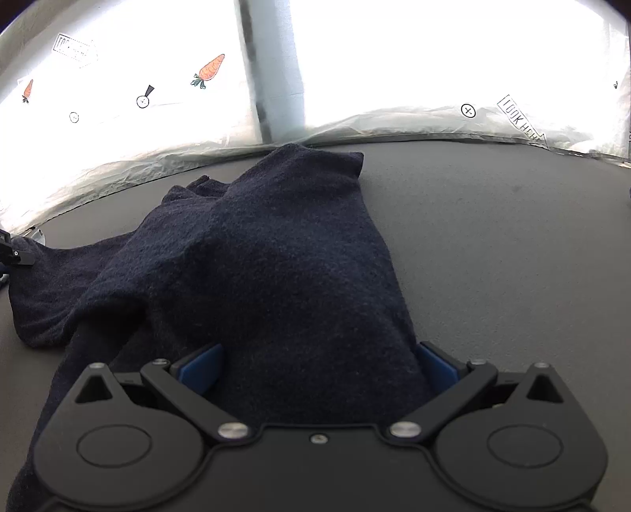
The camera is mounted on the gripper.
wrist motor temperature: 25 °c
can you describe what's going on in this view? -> a dark navy piece of fabric is bunched up on a plain grey surface, with a dark two-sided gripper with blue pads in the foreground. behind it is a bright whitish sheet with little drawings on it, including carrots. another dark device seems to be touching the fabric at the left edge.
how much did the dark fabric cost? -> there's no way to tell its price from a photo.
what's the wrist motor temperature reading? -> 25 °c
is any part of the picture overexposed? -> yes, the pale backdrop along the top is blown out to almost pure white.
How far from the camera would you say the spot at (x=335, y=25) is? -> About 32.3 cm
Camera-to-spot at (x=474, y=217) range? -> About 25.3 cm
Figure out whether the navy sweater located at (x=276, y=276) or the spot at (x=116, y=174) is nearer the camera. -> The navy sweater located at (x=276, y=276)
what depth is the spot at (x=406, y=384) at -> About 10.3 cm
